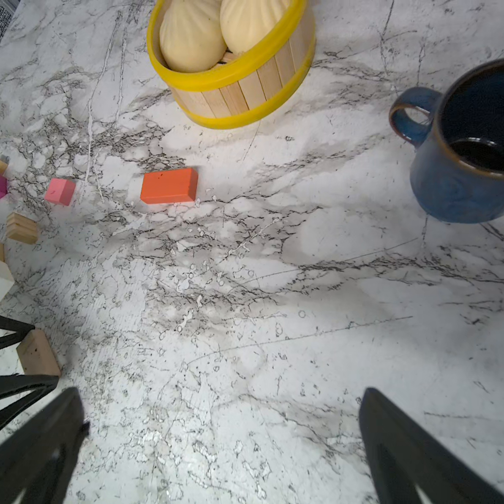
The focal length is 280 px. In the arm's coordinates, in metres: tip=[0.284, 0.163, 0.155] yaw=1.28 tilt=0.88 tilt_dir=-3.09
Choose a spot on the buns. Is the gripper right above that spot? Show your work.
Buns: at (191, 35)
Going straight down, the gripper lands at: (287, 375)
Gap right in the picture ≈ -0.057 m
Gap up in the picture ≈ 0.284 m
Picture right, in the arm's axes = (cos(yaw), sin(yaw)) = (cos(1.28), sin(1.28)) = (0.287, 0.958)
Picture up, in the arm's axes = (-sin(yaw), cos(yaw)) = (-0.958, 0.287)
Move = gap right × picture right + gap up × picture up = -0.057 × (0.287, 0.958) + 0.284 × (-0.958, 0.287) = (-0.288, 0.027) m
New position = tip + move = (0.284, 0.163) + (-0.288, 0.027) = (-0.004, 0.190) m
Length of the move = √((-0.288)² + 0.027²) = 0.289 m
Lined up (within 0.02 m)? 0.289 ≥ 0.02, so no
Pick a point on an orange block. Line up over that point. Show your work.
Orange block: at (170, 186)
Going straight down, the gripper lands at: (287, 375)
Gap right in the picture ≈ -0.103 m
Gap up in the picture ≈ 0.167 m
Picture right, in the arm's axes = (cos(yaw), sin(yaw)) = (cos(1.28), sin(1.28)) = (0.287, 0.958)
Picture up, in the arm's axes = (-sin(yaw), cos(yaw)) = (-0.958, 0.287)
Move = gap right × picture right + gap up × picture up = -0.103 × (0.287, 0.958) + 0.167 × (-0.958, 0.287) = (-0.190, -0.051) m
New position = tip + move = (0.284, 0.163) + (-0.190, -0.051) = (0.094, 0.112) m
Length of the move = √((-0.190)² + (-0.051)²) = 0.197 m
Lined up to begin with (within 0.02 m)? 0.197 ≥ 0.02, so no
